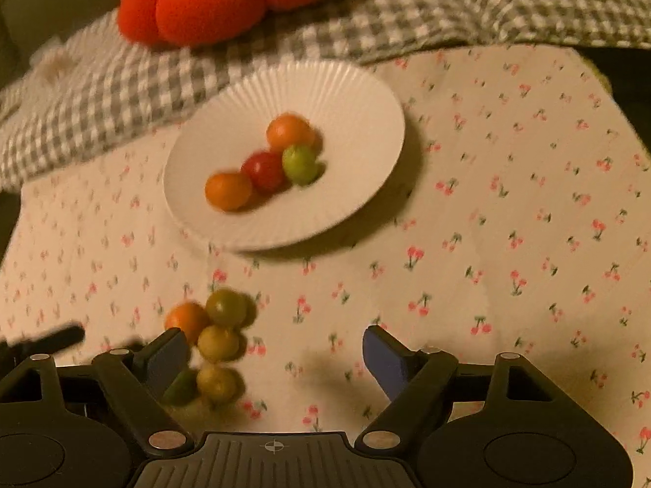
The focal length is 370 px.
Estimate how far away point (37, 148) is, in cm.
47.8
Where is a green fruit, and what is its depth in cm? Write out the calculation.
Location: (300, 166)
Opposite edges: (293, 145), (307, 184)
Apparent span = √((307 - 293)² + (184 - 145)²) = 41 px
Actual span ≈ 3.4 cm
Distance = focal length · actual span / apparent span = 370 · 3.4 / 41 = 30.7 cm
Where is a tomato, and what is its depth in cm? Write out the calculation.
Location: (262, 166)
Opposite edges: (253, 154), (280, 187)
Apparent span = √((280 - 253)² + (187 - 154)²) = 43 px
Actual span ≈ 3.6 cm
Distance = focal length · actual span / apparent span = 370 · 3.6 / 43 = 31.0 cm
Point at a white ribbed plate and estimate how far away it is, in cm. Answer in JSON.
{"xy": [357, 114], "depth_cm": 30.0}
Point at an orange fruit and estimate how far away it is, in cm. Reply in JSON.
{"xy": [189, 317], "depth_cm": 25.5}
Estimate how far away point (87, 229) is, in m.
0.396
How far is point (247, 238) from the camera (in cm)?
26.2
